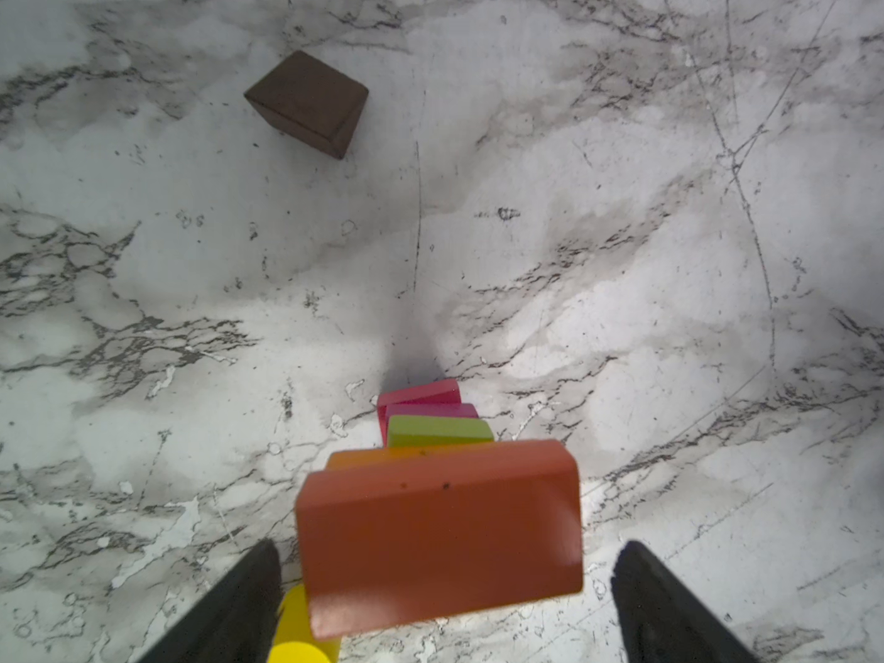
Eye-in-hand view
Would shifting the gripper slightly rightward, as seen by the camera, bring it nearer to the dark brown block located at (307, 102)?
no
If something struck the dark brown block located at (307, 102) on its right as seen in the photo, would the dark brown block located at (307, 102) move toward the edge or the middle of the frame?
the edge
